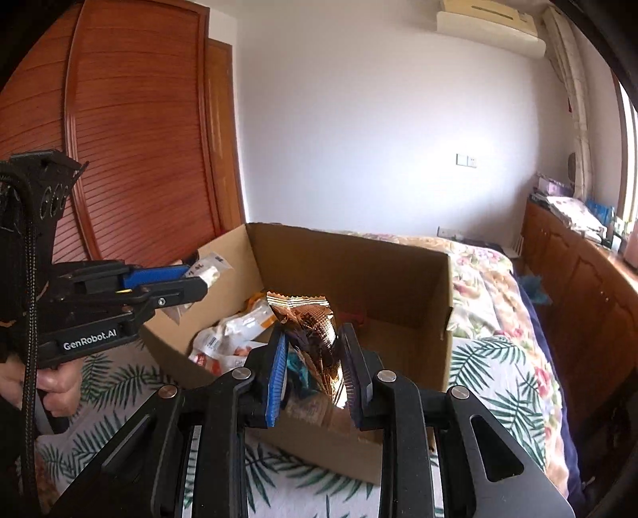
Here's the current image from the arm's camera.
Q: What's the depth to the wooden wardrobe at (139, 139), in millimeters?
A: roughly 690 mm
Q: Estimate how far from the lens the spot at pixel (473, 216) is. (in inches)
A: roughly 63.1 in
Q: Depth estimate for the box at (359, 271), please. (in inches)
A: roughly 12.6 in
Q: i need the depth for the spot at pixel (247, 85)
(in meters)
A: roughly 1.690 m
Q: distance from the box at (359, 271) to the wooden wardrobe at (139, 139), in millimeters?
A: roughly 959 mm
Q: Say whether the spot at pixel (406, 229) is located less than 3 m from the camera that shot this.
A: yes
